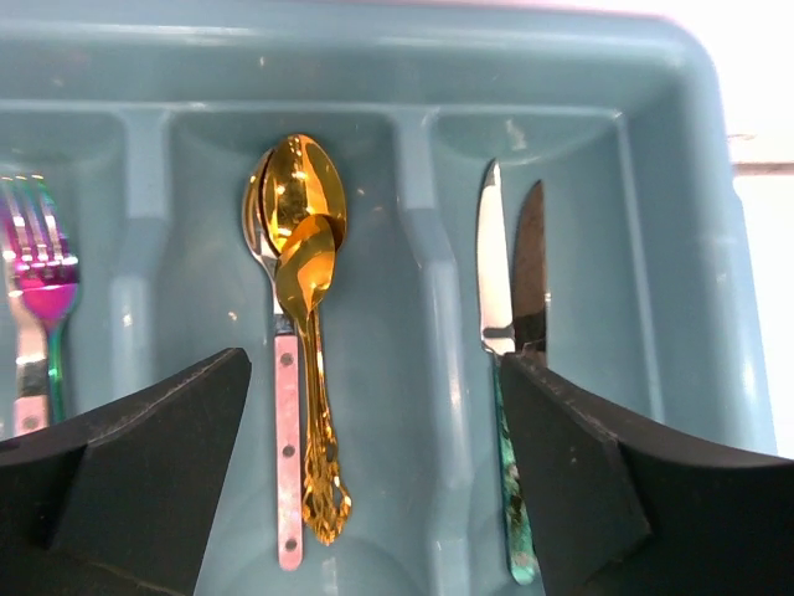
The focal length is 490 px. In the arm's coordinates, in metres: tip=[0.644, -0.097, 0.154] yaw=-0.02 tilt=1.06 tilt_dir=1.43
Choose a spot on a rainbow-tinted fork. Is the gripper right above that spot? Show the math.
Rainbow-tinted fork: pixel (37, 267)
Going straight down, the gripper lands at: (340, 371)
Gap right in the picture ≈ -0.144 m
Gap up in the picture ≈ 0.046 m
Picture right, in the arm's axes = (cos(yaw), sin(yaw)) = (cos(-0.02), sin(-0.02)) = (1.000, -0.020)
Picture up, in the arm's axes = (-sin(yaw), cos(yaw)) = (0.020, 1.000)
Move = gap right · picture right + gap up · picture up = -0.144 · (1.000, -0.020) + 0.046 · (0.020, 1.000) = (-0.143, 0.049) m
Goal = tip + move = (0.644, -0.097) + (-0.143, 0.049) = (0.501, -0.048) m
Length of the move = √((-0.143)² + 0.049²) = 0.151 m
Lined up (within 0.02 m)? 0.151 ≥ 0.02, so no
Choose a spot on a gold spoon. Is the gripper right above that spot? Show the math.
Gold spoon: pixel (304, 248)
Going straight down, the gripper lands at: (340, 371)
Gap right in the picture ≈ -0.021 m
Gap up in the picture ≈ 0.058 m
Picture right, in the arm's axes = (cos(yaw), sin(yaw)) = (cos(-0.02), sin(-0.02)) = (1.000, -0.020)
Picture up, in the arm's axes = (-sin(yaw), cos(yaw)) = (0.020, 1.000)
Move = gap right · picture right + gap up · picture up = -0.021 · (1.000, -0.020) + 0.058 · (0.020, 1.000) = (-0.020, 0.058) m
Goal = tip + move = (0.644, -0.097) + (-0.020, 0.058) = (0.624, -0.039) m
Length of the move = √((-0.020)² + 0.058²) = 0.061 m
Lined up (within 0.02 m)? 0.061 ≥ 0.02, so no
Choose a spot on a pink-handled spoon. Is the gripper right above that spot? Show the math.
Pink-handled spoon: pixel (288, 460)
Going straight down, the gripper lands at: (340, 371)
Gap right in the picture ≈ -0.025 m
Gap up in the picture ≈ -0.044 m
Picture right, in the arm's axes = (cos(yaw), sin(yaw)) = (cos(-0.02), sin(-0.02)) = (1.000, -0.020)
Picture up, in the arm's axes = (-sin(yaw), cos(yaw)) = (0.020, 1.000)
Move = gap right · picture right + gap up · picture up = -0.025 · (1.000, -0.020) + (-0.044) · (0.020, 1.000) = (-0.026, -0.043) m
Goal = tip + move = (0.644, -0.097) + (-0.026, -0.043) = (0.618, -0.140) m
Length of the move = √((-0.026)² + (-0.043)²) = 0.050 m
Lined up (within 0.02 m)? 0.050 ≥ 0.02, so no
